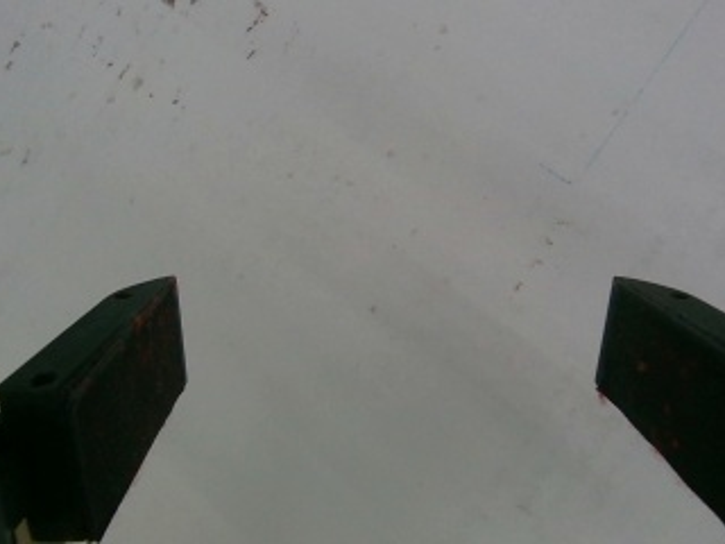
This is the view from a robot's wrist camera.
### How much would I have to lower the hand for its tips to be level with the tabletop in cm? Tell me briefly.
The tips are 9.8 centimetres up.

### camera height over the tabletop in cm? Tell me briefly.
It's 21.0 centimetres up.

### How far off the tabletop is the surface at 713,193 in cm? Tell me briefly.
It's 0.0 centimetres up.

